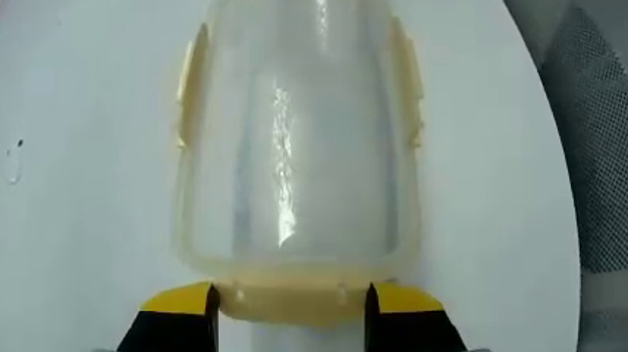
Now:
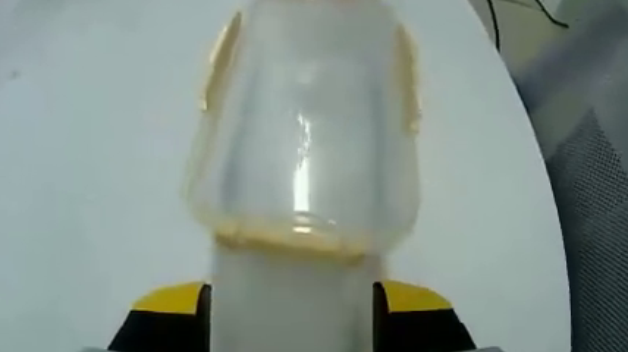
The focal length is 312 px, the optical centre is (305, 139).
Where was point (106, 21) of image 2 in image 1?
out of view
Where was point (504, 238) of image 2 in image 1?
[476, 70]
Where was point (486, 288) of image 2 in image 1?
[464, 107]
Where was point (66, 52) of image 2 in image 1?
out of view
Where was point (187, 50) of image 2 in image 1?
out of view
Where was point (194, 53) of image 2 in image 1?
out of view
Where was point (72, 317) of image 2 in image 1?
[119, 172]
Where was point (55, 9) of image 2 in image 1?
out of view
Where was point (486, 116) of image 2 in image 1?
out of view
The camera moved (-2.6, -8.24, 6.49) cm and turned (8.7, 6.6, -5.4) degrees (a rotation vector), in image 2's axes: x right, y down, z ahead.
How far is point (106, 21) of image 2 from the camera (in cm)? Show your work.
In image 1: out of view, so can't triangulate
Depth ≈ 31.7 cm
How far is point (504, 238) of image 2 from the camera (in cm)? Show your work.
In image 1: (476, 70)
Lens distortion: too large to triangulate
Depth ≈ 18.8 cm
